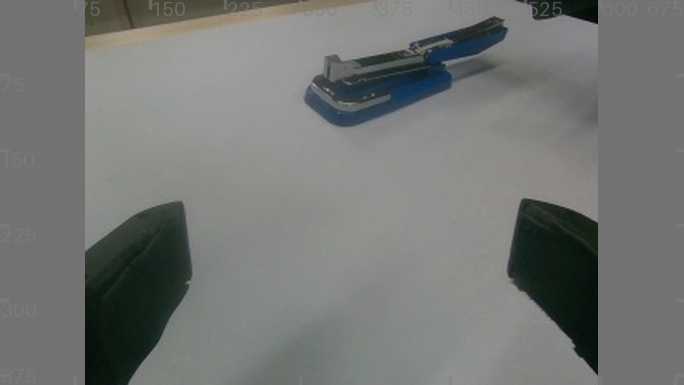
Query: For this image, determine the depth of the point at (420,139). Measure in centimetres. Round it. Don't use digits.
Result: twenty-six centimetres
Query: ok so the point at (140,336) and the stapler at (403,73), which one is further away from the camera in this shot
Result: the stapler at (403,73)
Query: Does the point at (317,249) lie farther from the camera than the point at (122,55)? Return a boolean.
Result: false
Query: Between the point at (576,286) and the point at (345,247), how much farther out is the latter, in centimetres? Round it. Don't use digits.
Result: eleven centimetres
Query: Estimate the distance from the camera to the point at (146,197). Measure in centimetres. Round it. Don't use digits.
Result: nineteen centimetres
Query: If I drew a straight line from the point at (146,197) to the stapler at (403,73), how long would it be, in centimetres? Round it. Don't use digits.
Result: twenty-two centimetres
